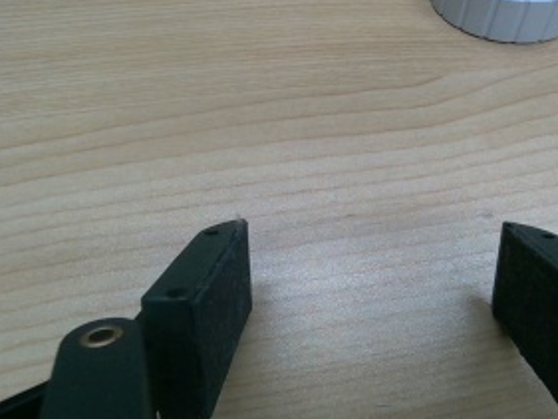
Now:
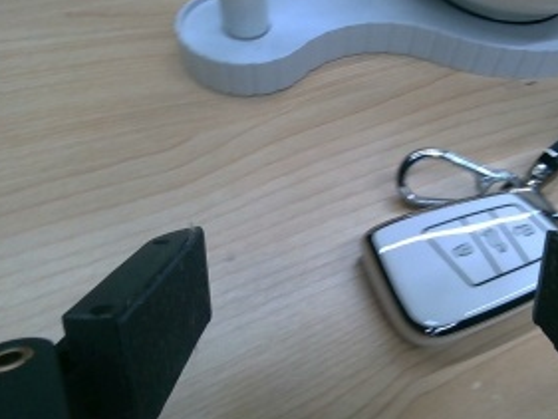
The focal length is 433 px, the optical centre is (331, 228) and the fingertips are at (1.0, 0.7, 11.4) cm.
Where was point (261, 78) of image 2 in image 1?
[529, 21]
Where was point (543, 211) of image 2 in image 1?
out of view
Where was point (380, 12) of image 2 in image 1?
out of view
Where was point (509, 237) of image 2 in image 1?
out of view
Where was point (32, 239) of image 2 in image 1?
[274, 152]
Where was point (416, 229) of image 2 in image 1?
out of view
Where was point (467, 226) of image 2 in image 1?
out of view
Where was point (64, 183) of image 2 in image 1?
[306, 102]
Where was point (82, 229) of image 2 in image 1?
[324, 151]
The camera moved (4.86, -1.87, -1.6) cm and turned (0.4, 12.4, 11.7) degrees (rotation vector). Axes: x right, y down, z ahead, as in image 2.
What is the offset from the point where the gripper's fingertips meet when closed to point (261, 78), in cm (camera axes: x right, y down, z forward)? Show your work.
Match in image 1: (529, 21)
Lens distortion: small
Without the rotation = (529, 21) rotated by (-0.4, -12.4, -11.7) degrees = (383, 13)
Disparity in x = 383 - 261 = 122 px
Pixels from centre = 383 - 331 = 52 px
Depth = (focal length * move right - pixels from centre * move ahead) / disparity = (433 * 4.86 - 52 * (-1.6)) / 122 = (2104.38 - (-83.2)) / 122 = 2187.58 / 122 = 17.9 cm
Right of the camera = (x - centre x) * depth / focal length = (261 - 331) * 17.9 / 433 = -2.9 cm
Down from the camera = (y - centre y) * depth / focal length = (78 - 228) * 17.9 / 433 = -6.2 cm
Offset = (right, down, depth) - fingertips = (-2.9, -6.2, 17.9) - (1.0, 0.7, 11.4) = (-3.9, -6.9, 6.5) cm
Between the fingers? no
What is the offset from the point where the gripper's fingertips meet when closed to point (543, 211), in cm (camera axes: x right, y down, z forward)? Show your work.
Match in image 1: out of view, so can't triangulate
Estimated depth ~ 14.0 cm
Right of the camera = (x - centre x) * depth / focal length = (543 - 331) * 14.0 / 433 = 6.9 cm
Down from the camera = (y - centre y) * depth / focal length = (211 - 228) * 14.0 / 433 = -0.5 cm
Offset = (right, down, depth) - fingertips = (6.9, -0.5, 14.0) - (1.0, 0.7, 11.4) = (5.9, -1.2, 2.6) cm
Between the fingers? no
